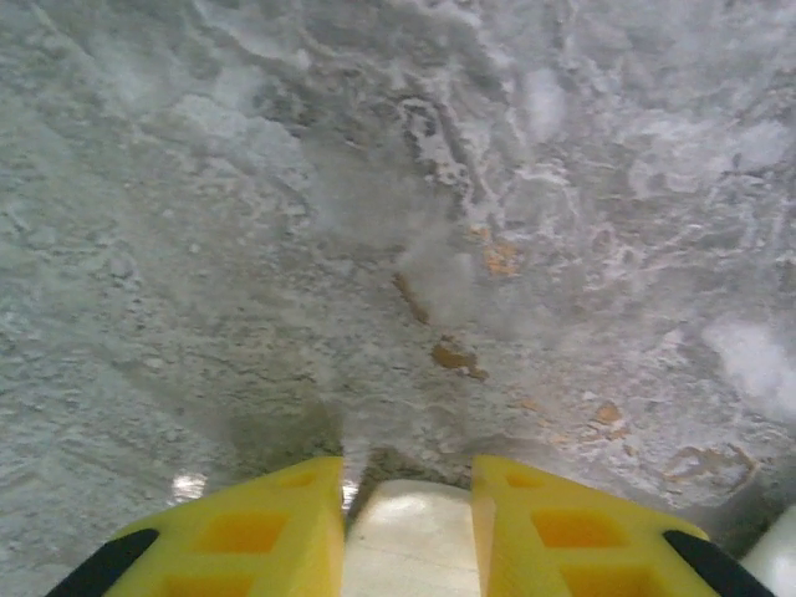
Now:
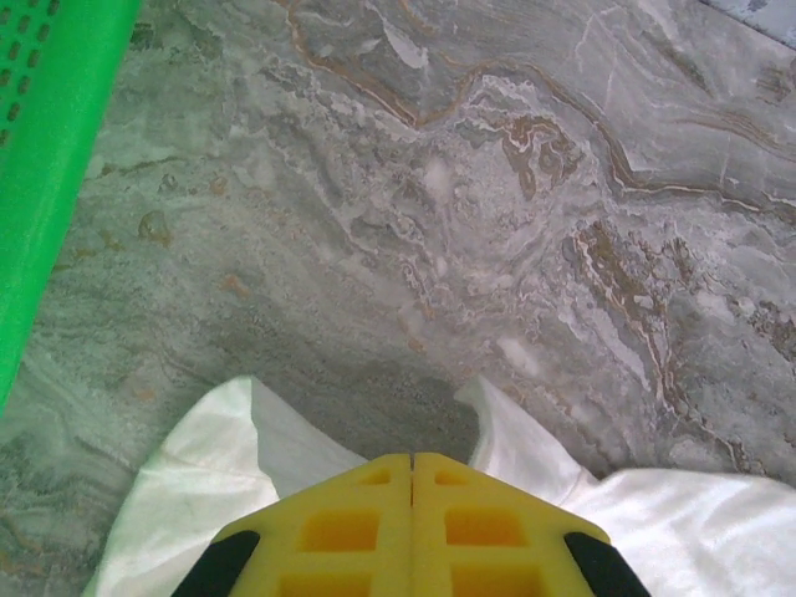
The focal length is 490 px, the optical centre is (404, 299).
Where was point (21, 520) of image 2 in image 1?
out of view
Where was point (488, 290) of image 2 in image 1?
[698, 179]
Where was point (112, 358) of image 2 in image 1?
out of view
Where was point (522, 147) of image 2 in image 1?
out of view
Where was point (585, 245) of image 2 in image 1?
out of view
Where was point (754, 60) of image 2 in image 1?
out of view
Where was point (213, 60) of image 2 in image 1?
out of view
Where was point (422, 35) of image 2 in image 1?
out of view
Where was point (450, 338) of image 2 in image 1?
[563, 333]
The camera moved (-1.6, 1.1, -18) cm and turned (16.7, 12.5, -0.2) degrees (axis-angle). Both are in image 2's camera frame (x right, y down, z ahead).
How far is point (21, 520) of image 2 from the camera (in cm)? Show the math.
Same point in image 1: out of view, so can't triangulate
Estimated depth ~ 20.5 cm
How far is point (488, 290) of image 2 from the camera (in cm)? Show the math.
Same point in image 1: (698, 179)
Lens distortion: small
Without the rotation = (698, 179) rotated by (-16.7, -12.5, 0.2) degrees = (562, 330)
Disparity in x = 562 - 488 = 74 px
Pixels from centre = 562 - 404 = 158 px
Depth = (focal length * move right - pixels from centre * move ahead) / disparity = (490 * (-1.6) - 158 * (-18)) / 74 = (-784 - (-2844)) / 74 = 2060 / 74 = 27.8 cm
